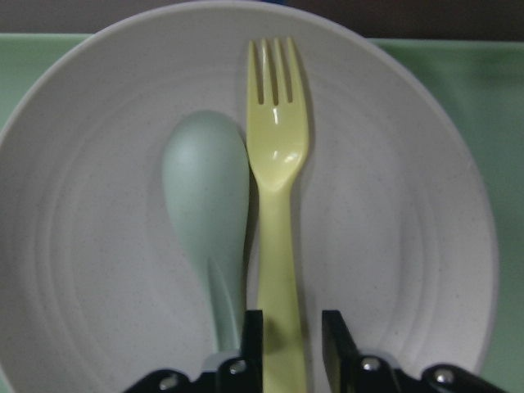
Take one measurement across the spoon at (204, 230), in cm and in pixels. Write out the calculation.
Real span ≈ 2.8 cm
Edges: (174, 230), (245, 230)
Apparent span = 245 − 174 = 71 px
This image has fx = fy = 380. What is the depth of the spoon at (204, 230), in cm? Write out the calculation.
Depth = focal length × real span / apparent span = 380 × 2.8 / 71 = 15.0 cm
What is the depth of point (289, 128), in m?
0.15
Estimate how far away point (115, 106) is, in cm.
15.6
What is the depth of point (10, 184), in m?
0.15
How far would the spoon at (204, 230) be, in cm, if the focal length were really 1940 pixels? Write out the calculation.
Depth = focal length × real span / apparent span = 1940 × 2.8 / 71 = 76.5 cm
